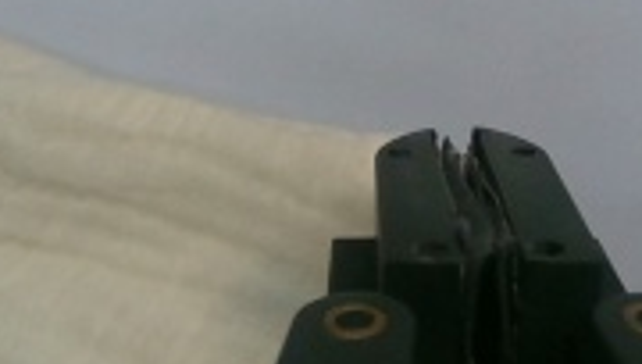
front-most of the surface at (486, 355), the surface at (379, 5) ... The surface at (486, 355)
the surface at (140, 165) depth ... 14 centimeters
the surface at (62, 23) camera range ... 17 centimeters
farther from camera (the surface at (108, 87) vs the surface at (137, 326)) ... The surface at (108, 87)
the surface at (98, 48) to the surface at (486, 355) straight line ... 11 centimeters
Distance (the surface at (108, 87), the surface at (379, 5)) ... 6 centimeters
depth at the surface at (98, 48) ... 16 centimeters
